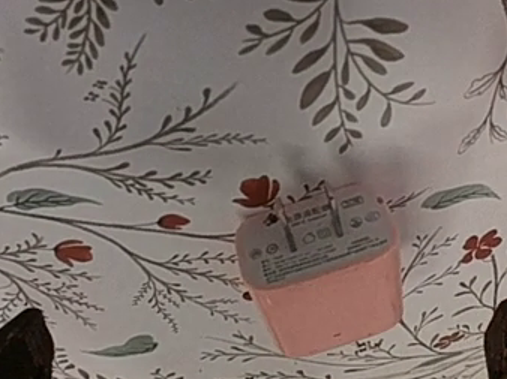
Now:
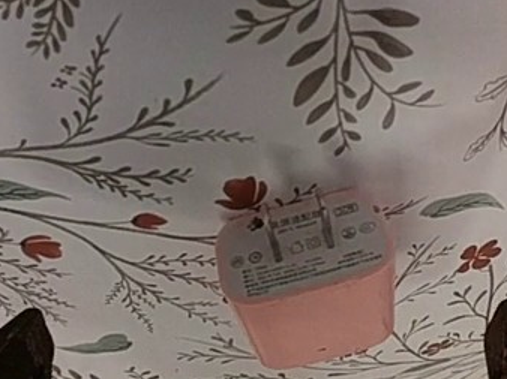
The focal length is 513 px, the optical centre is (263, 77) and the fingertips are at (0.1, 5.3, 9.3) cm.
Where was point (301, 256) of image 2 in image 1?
[314, 245]
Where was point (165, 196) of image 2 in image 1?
[188, 197]
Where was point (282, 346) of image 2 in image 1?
[300, 333]
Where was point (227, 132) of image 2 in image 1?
[242, 135]
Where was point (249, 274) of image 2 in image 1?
[267, 264]
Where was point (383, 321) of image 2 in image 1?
[392, 304]
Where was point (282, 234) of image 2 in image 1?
[296, 227]
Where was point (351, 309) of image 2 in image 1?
[362, 293]
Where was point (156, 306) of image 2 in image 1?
[181, 305]
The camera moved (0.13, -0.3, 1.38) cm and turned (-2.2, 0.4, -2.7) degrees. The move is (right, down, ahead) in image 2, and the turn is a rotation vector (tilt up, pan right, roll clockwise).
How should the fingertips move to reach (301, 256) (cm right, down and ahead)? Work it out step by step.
Same point in image 1: (314, 245)
Lens distortion: small
Without the rotation = (314, 245) rotated by (2.2, -0.4, 2.7) degrees = (302, 225)
Disparity in y = 225 - 256 = -31 px
Pixels from centre = 225 - 77 = 148 px
Depth = (focal length * move down - pixels from centre * move ahead) / disparity = (513 * (-0.3) - 148 * 1.38) / (-31) = (-153.9 - 204.24) / (-31) = -358.14 / (-31) = 11.6 cm
Right of the camera: about 0.9 cm
Down from the camera: about 4.2 cm
Offset = (right, down, depth) - fingertips = (0.9, 4.2, 11.6) - (0.1, 5.3, 9.3) = (0.8, -1.1, 2.3) cm
Between the fingers? no
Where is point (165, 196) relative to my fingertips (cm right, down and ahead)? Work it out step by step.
Same point in image 1: (188, 197)
Lens distortion: small
Without the rotation = (188, 197) rotated by (2.2, -0.4, 2.7) degrees = (180, 173)
Disparity in y = 173 - 196 = -23 px
Pixels from centre = 173 - 77 = 96 px
Depth = (focal length * move down - pixels from centre * move ahead) / disparity = (513 * (-0.3) - 96 * 1.38) / (-23) = (-153.9 - 132.48) / (-23) = -286.38 / (-23) = 12.5 cm
Right of the camera = (x - centre x) * depth / focal length = (165 - 263) * 12.5 / 513 = -2.4 cm
Down from the camera = (y - centre y) * depth / focal length = (196 - 77) * 12.5 / 513 = 2.9 cm
Offset = (right, down, depth) - fingertips = (-2.4, 2.9, 12.5) - (0.1, 5.3, 9.3) = (-2.5, -2.4, 3.2) cm
Between the fingers? no
